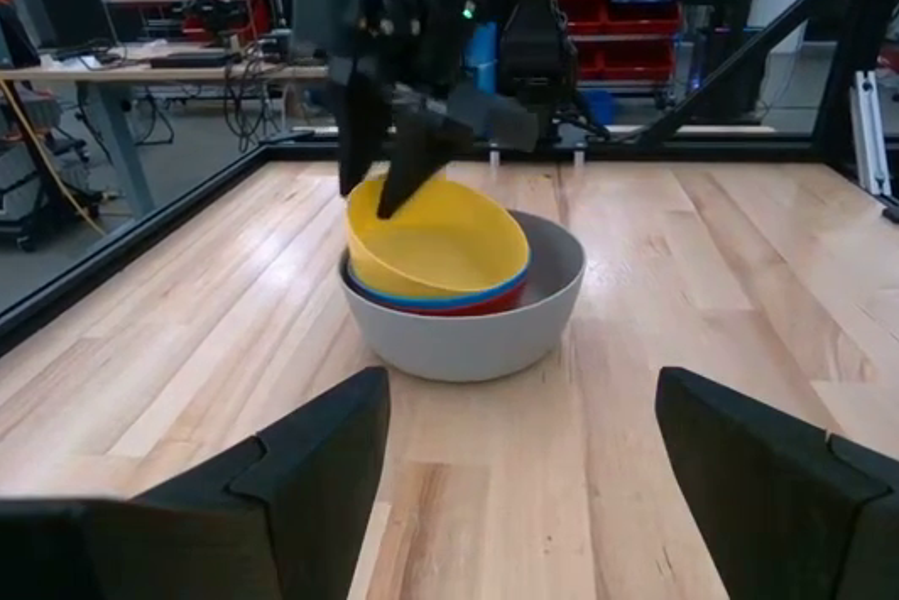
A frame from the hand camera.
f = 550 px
[request] In which direction and by how much should the end effector translate sideways to align with the grey bowl located at <474, 338>? I need it in mm.
[reply] left 13
[request] Within 30 millimetres, is the end effector aimed at the light blue bowl located at <414, 301>? Return a boolean.
[reply] False
[request] How far is it, along the gripper's heading, from the fingertips to the light blue bowl located at <414, 301>? I need it in mm. Leave out the unit.
[reply] 195
[request] If I'm looking through this camera, how far away is the red bowl located at <490, 306>? I need it in mm. Leave out the unit.
[reply] 314
[request] At what distance from the camera does the grey bowl located at <474, 338> appear? I need it in mm. Leave out the unit.
[reply] 304
[request] How far forward until the jaws are level with the tilted yellow bowl located at <441, 245>? I need it in mm. Leave out the unit.
[reply] 268
